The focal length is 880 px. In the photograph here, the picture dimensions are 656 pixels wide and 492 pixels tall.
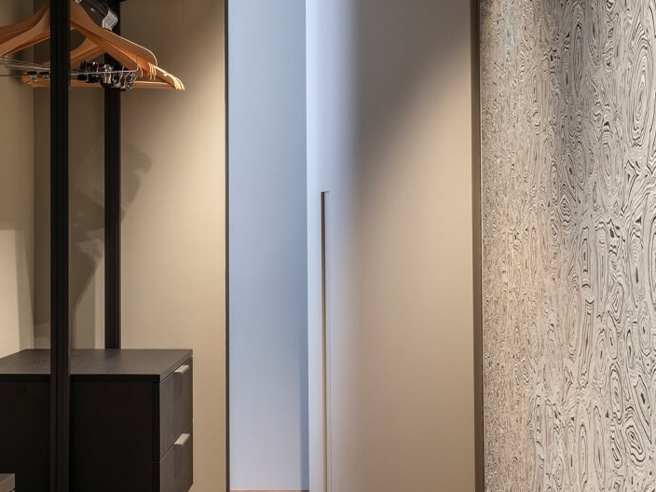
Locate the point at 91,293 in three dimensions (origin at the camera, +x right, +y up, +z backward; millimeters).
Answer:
(-846, -172, -3092)

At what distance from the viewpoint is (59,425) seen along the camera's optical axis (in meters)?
2.37

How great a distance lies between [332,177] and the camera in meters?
3.68

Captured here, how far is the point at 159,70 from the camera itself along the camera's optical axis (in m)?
2.79

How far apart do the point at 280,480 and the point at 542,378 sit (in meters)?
2.23

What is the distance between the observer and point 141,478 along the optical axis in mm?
2460

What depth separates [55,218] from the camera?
2.35m

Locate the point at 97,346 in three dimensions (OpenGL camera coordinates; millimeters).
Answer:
(-831, -361, -3109)

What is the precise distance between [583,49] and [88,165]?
1934 mm

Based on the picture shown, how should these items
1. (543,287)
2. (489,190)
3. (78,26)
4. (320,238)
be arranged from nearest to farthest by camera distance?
(543,287) < (78,26) < (489,190) < (320,238)

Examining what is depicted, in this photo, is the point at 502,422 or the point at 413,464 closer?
the point at 502,422

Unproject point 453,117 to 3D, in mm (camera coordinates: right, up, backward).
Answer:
(466, 479, -3320)

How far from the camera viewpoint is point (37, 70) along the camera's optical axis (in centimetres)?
256

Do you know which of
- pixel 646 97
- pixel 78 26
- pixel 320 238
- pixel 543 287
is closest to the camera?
pixel 646 97

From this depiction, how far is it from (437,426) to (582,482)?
1576mm

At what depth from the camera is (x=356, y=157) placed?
3577 millimetres

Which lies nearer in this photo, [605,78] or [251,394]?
[605,78]

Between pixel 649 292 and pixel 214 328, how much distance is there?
2035mm

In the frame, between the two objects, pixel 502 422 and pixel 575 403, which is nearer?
pixel 575 403

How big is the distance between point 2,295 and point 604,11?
1974 millimetres

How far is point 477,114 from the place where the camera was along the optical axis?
129 inches

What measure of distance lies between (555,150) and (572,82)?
0.21m

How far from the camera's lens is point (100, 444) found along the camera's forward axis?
2444mm
